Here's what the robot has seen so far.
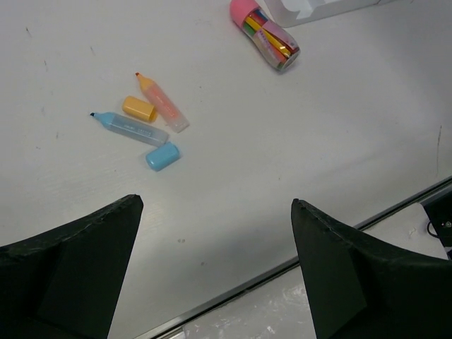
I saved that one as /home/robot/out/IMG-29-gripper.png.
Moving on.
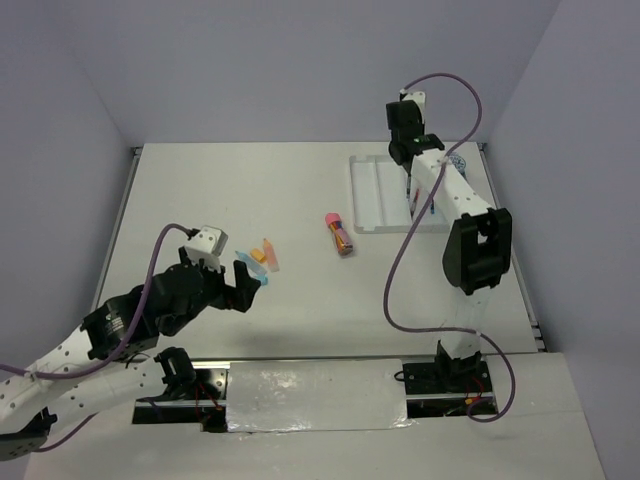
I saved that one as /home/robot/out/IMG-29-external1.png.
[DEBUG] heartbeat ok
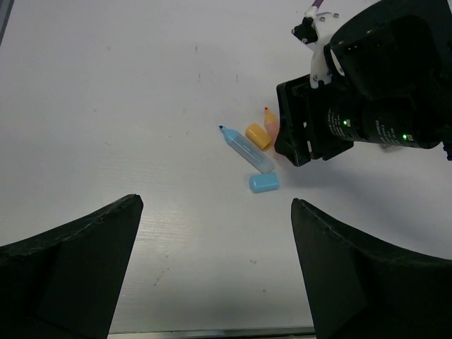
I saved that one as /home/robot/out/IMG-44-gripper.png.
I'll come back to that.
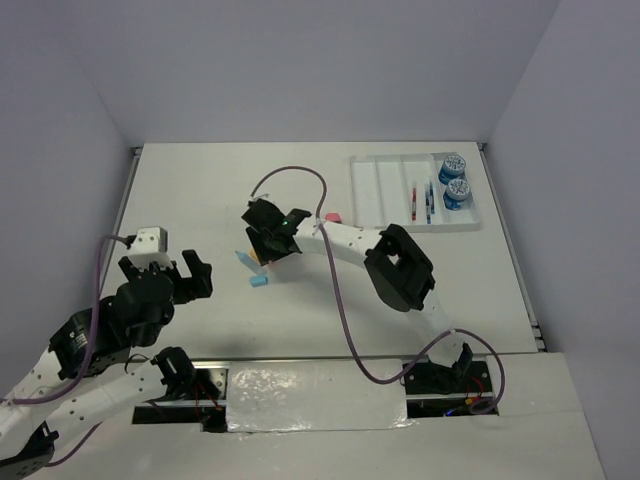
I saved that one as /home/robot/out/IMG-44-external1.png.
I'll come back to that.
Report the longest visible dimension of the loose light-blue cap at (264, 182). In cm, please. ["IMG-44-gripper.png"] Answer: 4.4
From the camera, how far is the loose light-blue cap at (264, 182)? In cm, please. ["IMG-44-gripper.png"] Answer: 40.3
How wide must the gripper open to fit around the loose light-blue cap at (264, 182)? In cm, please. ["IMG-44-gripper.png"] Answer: 2.6
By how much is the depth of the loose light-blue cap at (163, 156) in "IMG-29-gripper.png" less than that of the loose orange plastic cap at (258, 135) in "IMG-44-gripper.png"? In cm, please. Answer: 6.2
